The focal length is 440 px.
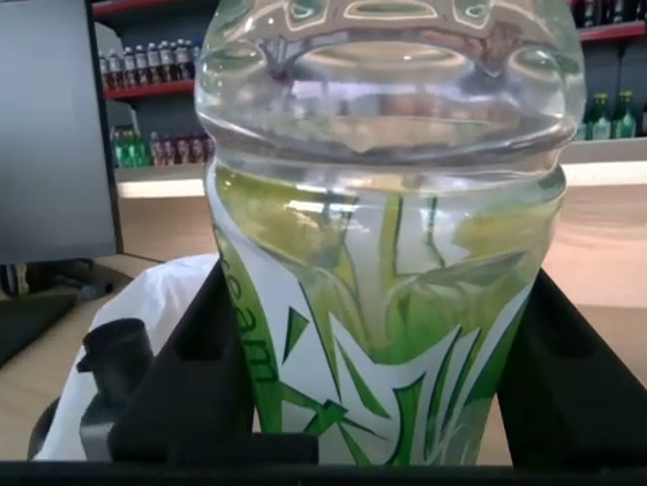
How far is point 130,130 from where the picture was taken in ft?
6.756

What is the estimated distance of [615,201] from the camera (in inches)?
17.41

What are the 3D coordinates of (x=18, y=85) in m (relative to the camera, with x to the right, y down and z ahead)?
(-0.343, -0.177, 0.502)

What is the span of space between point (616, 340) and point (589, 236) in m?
0.114

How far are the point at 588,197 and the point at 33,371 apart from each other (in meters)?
0.620

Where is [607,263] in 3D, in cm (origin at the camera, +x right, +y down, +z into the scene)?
(30.6, 2.3, 46.4)

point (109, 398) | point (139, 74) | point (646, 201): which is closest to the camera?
point (109, 398)

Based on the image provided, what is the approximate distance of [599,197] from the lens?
446 millimetres

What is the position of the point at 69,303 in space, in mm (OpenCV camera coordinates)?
(-359, 85, 632)

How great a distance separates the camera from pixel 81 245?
512 millimetres

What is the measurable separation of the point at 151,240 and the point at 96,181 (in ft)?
0.587

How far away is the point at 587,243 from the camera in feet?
1.525

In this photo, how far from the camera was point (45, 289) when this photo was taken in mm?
700

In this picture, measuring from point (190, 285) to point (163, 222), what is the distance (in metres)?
0.317

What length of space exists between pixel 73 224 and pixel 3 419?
8.16 inches

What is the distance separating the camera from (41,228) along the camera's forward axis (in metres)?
0.514

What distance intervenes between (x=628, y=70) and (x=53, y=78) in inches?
73.95

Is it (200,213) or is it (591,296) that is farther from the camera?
(200,213)

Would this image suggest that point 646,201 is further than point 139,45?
No

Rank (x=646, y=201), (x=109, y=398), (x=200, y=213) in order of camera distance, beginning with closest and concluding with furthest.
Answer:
(x=109, y=398), (x=646, y=201), (x=200, y=213)

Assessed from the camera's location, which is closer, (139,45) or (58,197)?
(58,197)

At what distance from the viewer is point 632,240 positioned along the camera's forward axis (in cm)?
44.8

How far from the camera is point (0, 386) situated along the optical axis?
0.463 meters
